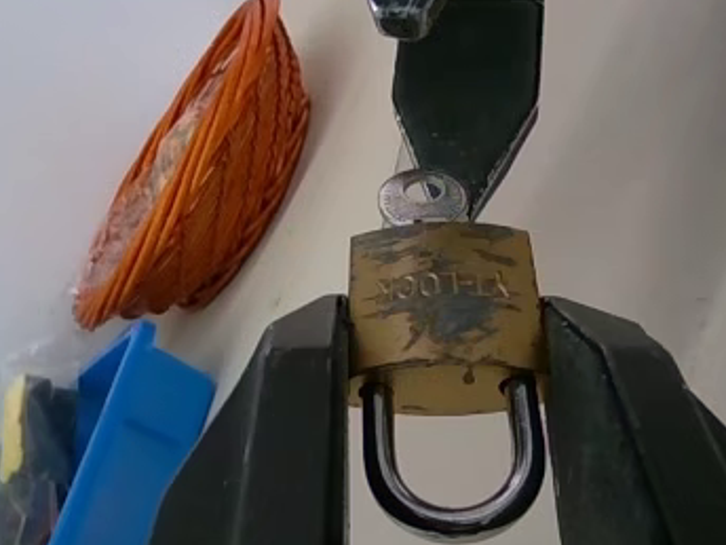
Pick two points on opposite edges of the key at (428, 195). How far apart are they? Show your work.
True size ≈ 1.2 cm
Edges: (378, 199), (464, 193)
Size in the image = √((464 - 378)² + (199 - 193)²) = 86 px
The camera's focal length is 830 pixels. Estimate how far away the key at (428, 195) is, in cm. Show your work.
Distance from the camera = focal length · true size / size in the image = 830 · 1.2 / 86 = 11.6 cm
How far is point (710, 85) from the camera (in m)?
0.232
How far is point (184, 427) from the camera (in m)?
0.454
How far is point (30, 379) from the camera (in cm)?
53.4
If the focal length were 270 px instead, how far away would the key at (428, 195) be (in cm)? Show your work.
Distance from the camera = focal length · true size / size in the image = 270 · 1.2 / 86 = 3.8 cm
